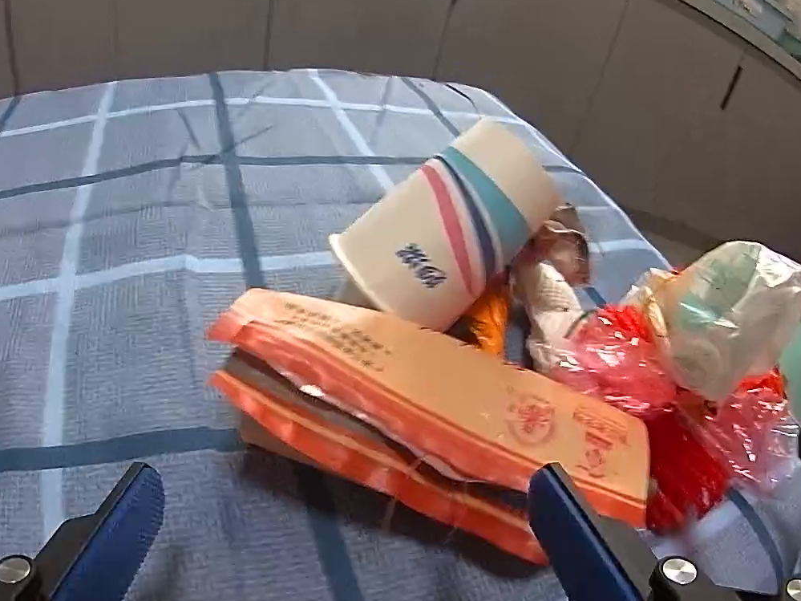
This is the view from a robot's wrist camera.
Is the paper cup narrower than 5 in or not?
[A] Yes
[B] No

A

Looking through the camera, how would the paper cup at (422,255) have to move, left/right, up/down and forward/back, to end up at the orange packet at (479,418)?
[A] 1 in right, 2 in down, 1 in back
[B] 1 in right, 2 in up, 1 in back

A

